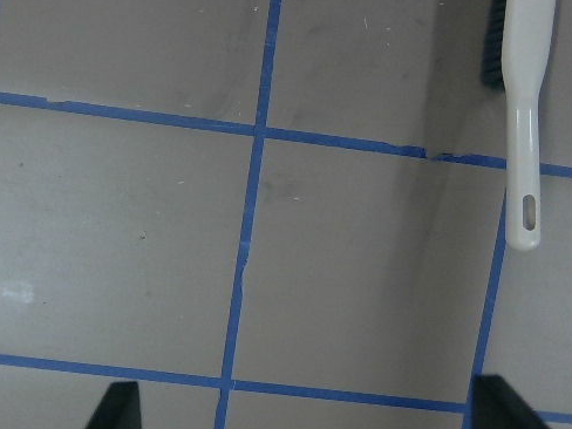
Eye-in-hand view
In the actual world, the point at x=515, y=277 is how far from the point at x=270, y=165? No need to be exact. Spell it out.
twenty-six centimetres

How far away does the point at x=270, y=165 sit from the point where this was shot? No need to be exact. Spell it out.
forty-nine centimetres

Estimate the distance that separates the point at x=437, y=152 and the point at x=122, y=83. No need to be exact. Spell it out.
twenty-nine centimetres

